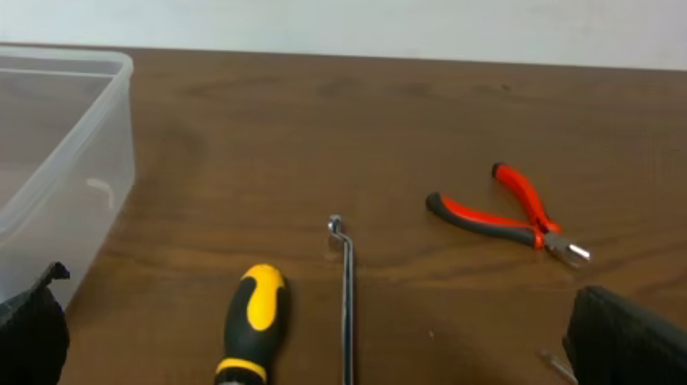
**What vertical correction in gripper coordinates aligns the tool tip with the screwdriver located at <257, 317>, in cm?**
11.8 cm down.

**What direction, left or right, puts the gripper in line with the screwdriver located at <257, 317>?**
Left.

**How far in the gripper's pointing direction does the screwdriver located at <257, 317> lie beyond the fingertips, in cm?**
Roughly 12.8 cm.

